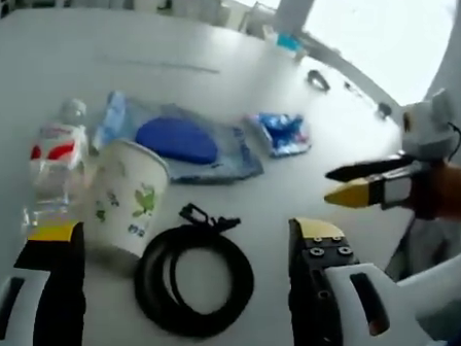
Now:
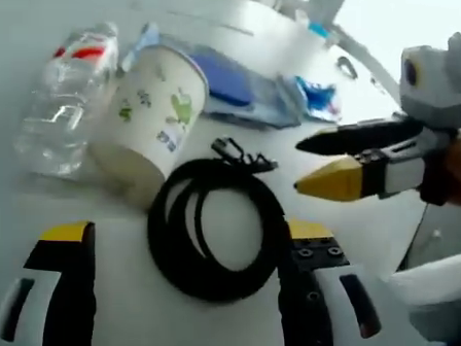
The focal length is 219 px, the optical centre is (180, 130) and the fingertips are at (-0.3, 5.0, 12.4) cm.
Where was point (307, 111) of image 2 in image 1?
[273, 151]
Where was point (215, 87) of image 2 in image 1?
[181, 150]
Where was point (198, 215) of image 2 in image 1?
[172, 274]
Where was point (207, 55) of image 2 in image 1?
[172, 114]
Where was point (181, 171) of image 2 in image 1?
[154, 243]
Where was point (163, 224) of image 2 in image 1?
[144, 284]
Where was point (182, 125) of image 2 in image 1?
[148, 212]
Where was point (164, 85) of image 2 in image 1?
[128, 183]
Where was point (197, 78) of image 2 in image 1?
[157, 166]
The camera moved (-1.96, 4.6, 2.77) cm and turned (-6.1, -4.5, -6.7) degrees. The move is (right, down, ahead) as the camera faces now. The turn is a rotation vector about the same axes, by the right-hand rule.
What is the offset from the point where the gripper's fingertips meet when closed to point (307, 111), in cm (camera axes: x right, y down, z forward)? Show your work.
Same point in image 1: (273, 151)
Lens distortion: too large to triangulate
Estimated depth ≈ 28.6 cm
Right of the camera ≈ 18.8 cm
Down from the camera ≈ -2.8 cm
From the fingertips = (right, down, depth) - fingertips = (18.8, -2.8, 28.6) - (-0.3, 5.0, 12.4) = (19.1, -7.8, 16.2) cm
Between the fingers? no
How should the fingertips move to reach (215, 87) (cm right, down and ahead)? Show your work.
Same point in image 1: (181, 150)
Lens distortion: small
With the camera's turn undone = (181, 150) rotated by (6.1, 4.5, 6.7) degrees = (197, 128)
Disparity in y = 128 - 87 = 41 px
Pixels from centre = 128 - 130 = -2 px
Depth = (focal length × move down - pixels from centre × move ahead) / disparity = (219 × 4.6 - (-2) × 2.77) / 41 = (1007.4 - (-5.54)) / 41 = 1012.94 / 41 = 24.7 cm
Right of the camera ≈ 4.1 cm
Down from the camera ≈ -5.1 cm
From the fingertips = (right, down, depth) - fingertips = (4.1, -5.1, 24.7) - (-0.3, 5.0, 12.4) = (4.4, -10.1, 12.3) cm
Between the fingers? no
